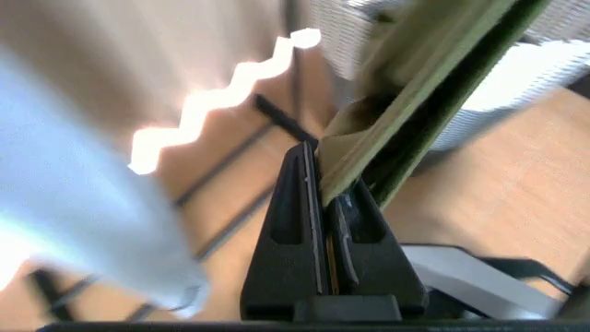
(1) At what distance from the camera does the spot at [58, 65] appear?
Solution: approx. 504 mm
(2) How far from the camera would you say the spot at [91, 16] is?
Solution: approx. 490 mm
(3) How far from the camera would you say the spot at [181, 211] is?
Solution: approx. 752 mm
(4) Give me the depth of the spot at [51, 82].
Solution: approx. 514 mm
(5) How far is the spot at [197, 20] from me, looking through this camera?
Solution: approx. 626 mm
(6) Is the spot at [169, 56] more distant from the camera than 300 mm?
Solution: yes
